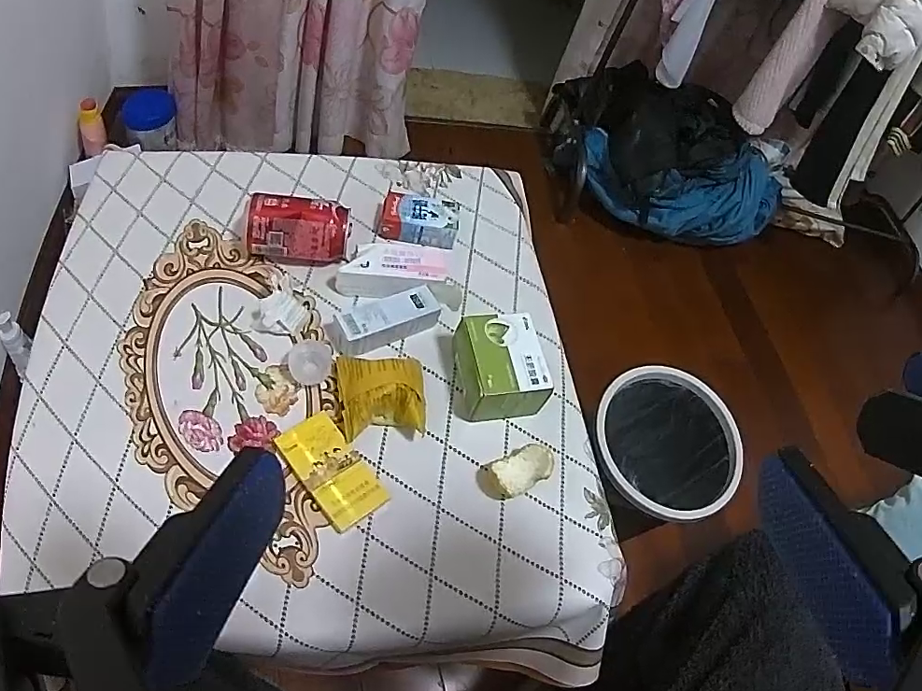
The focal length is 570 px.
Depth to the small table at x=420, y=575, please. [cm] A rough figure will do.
Its depth is about 41 cm.

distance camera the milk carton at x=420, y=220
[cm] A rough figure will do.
The depth is 61 cm.

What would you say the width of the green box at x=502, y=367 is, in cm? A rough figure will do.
8 cm, roughly.

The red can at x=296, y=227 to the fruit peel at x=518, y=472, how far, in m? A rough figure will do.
I get 0.32 m.

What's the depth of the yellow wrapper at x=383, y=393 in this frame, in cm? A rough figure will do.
The yellow wrapper at x=383, y=393 sits about 46 cm away.

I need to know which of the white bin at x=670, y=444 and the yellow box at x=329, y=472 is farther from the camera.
The white bin, it's more distant.

